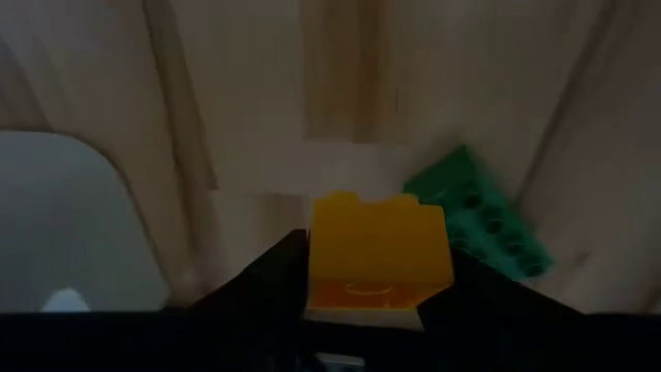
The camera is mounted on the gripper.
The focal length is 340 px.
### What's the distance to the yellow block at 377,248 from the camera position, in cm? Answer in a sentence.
The camera sees the yellow block at 377,248 at a depth of 7.7 cm.

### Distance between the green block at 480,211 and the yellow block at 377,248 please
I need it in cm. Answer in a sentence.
Going straight from the green block at 480,211 to the yellow block at 377,248 covers 7.3 cm.

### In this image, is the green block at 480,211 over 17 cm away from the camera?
Nope.

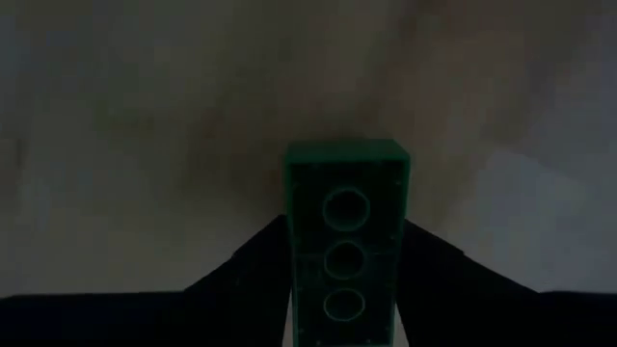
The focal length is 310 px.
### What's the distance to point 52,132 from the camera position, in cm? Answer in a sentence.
The camera sees point 52,132 at a depth of 10.0 cm.

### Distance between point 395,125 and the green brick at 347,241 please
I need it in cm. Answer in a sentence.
Going straight from point 395,125 to the green brick at 347,241 covers 4.3 cm.

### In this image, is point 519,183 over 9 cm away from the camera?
Yep.

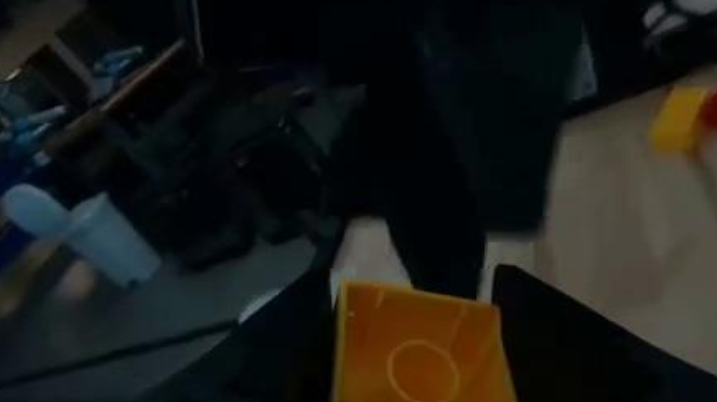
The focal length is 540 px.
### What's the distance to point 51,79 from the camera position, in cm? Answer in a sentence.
The camera sees point 51,79 at a depth of 426.2 cm.

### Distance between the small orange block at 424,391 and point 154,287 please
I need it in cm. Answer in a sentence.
Going straight from the small orange block at 424,391 to point 154,287 covers 364.8 cm.

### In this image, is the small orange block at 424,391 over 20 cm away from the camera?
Nope.

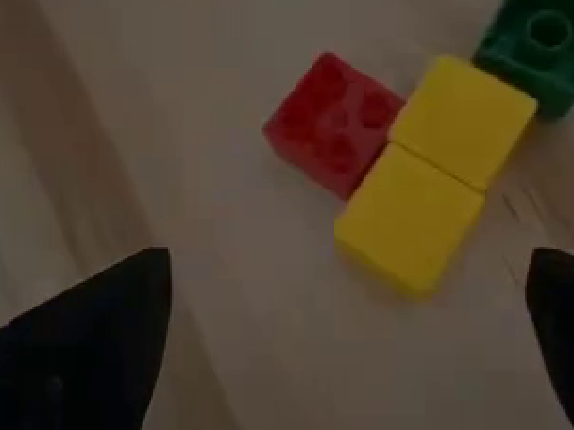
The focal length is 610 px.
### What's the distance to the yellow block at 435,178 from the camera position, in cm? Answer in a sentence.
The camera sees the yellow block at 435,178 at a depth of 16.0 cm.

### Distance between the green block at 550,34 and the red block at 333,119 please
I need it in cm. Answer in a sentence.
Going straight from the green block at 550,34 to the red block at 333,119 covers 7.0 cm.

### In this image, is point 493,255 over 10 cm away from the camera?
Yep.

